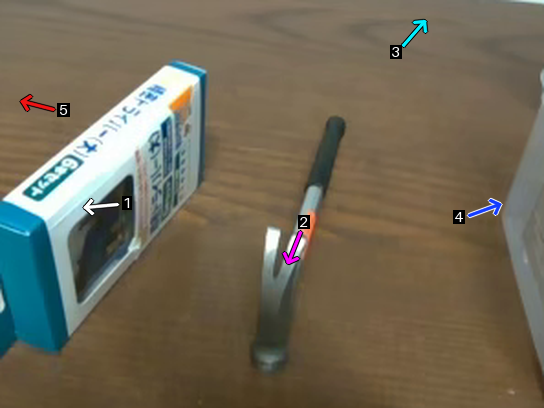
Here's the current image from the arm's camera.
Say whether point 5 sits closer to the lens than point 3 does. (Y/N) Y.
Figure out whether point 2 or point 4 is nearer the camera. Point 2.
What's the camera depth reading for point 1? 0.236 meters.
